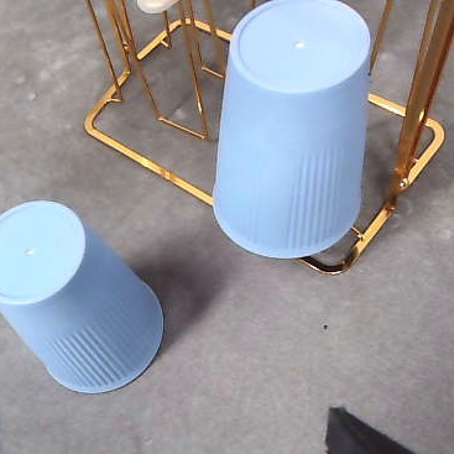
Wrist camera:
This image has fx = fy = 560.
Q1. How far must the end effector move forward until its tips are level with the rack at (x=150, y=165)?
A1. 11.9in in the pointing direction.

